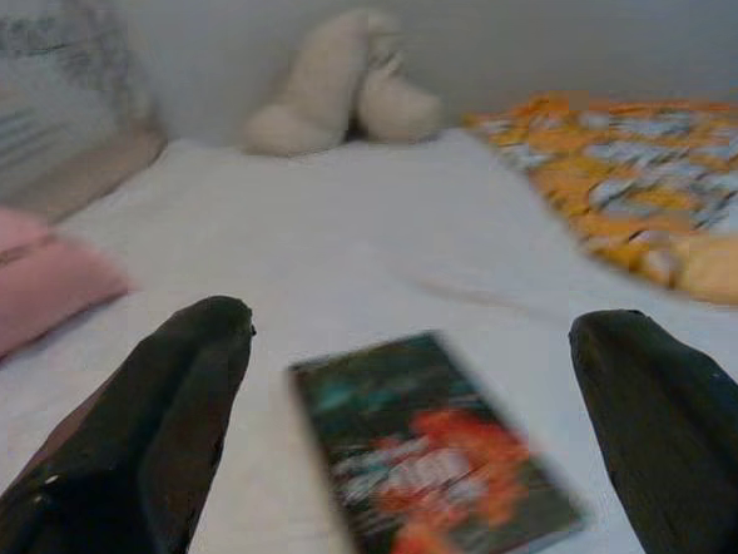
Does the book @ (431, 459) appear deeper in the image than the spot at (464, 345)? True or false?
False.
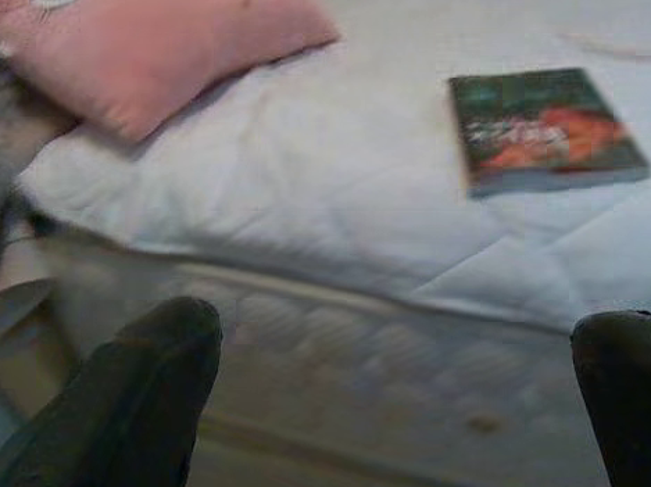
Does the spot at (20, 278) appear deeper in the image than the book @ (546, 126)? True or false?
True.
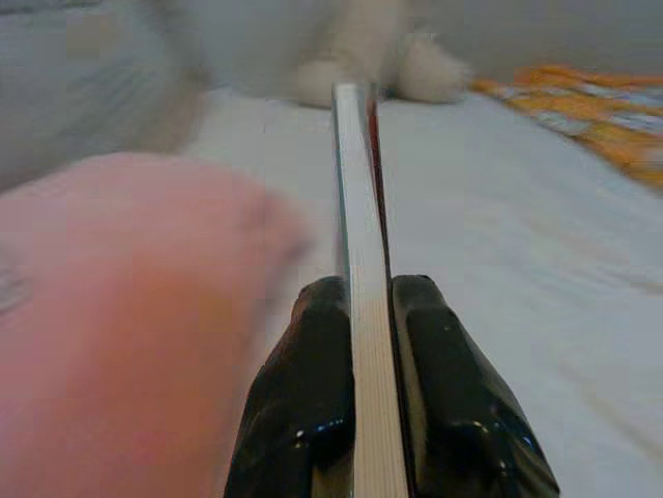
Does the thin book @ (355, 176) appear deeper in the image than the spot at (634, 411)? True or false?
False.
